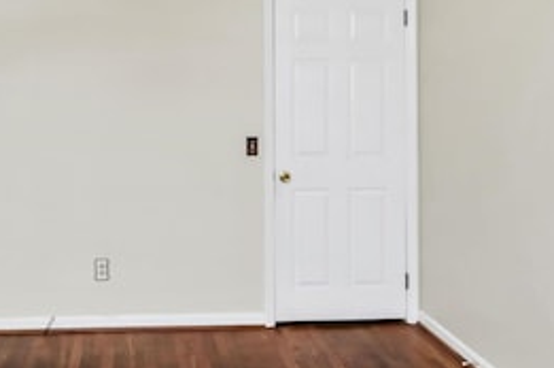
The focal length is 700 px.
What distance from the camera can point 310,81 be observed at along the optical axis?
4.24 metres

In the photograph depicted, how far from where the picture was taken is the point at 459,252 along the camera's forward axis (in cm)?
394

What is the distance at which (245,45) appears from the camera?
4.13 metres

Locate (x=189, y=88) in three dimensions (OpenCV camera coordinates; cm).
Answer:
(-52, -57, 409)

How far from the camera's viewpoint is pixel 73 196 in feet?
13.2

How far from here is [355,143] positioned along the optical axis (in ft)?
14.2

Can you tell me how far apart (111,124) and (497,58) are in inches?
83.0

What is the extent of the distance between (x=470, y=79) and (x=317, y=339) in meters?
1.66

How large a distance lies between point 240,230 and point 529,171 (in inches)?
66.9

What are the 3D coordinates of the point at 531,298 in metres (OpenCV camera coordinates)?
(1.08, 0.48, 3.27)

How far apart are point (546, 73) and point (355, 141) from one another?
4.77 ft

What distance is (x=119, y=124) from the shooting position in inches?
159

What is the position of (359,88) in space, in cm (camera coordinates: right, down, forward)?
(49, -59, 430)

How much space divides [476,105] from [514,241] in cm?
71

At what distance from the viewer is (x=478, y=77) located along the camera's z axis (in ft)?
11.9

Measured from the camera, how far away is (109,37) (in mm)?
3967

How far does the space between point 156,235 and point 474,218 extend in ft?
5.77

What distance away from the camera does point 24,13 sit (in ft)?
12.7
